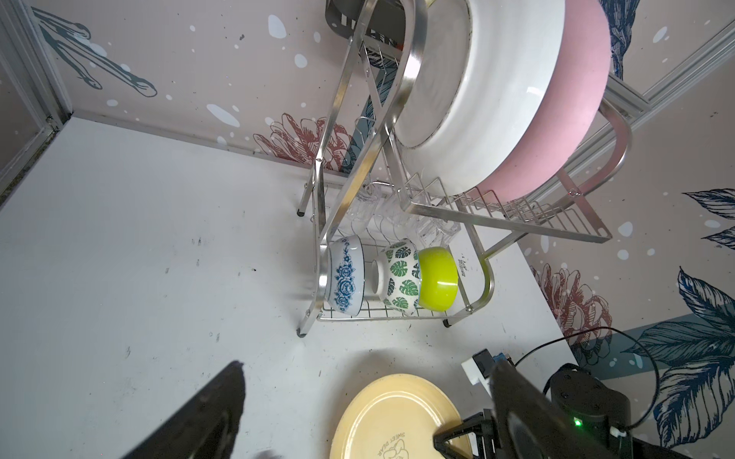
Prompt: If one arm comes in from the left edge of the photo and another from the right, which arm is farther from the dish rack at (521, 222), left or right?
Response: Left.

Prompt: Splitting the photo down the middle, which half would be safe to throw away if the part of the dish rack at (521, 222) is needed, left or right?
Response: Left.

